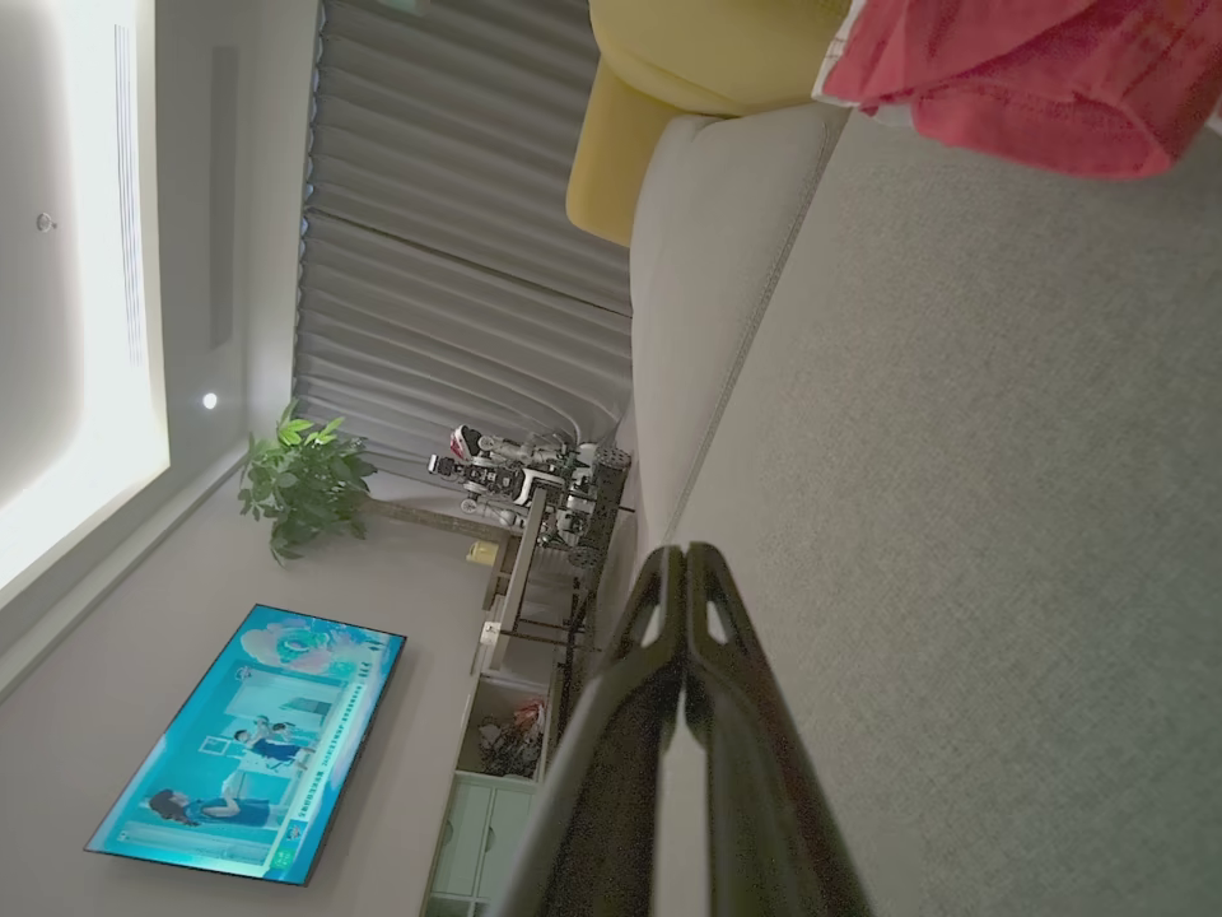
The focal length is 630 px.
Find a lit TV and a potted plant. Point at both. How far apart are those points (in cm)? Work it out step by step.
Lit TV: at (253, 744), depth ≈ 251.2 cm
Potted plant: at (306, 482), depth ≈ 358.5 cm
Difference across the image ≈ 118.7 cm
Depth difference = 358.5 - 251.2 = 107.3 cm
Total distance = √(difference across the image² + depth difference²) = √(118.7² + 107.3²) = 160.0 cm
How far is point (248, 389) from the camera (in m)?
4.027
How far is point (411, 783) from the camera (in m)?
2.681
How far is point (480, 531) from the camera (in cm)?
386.1
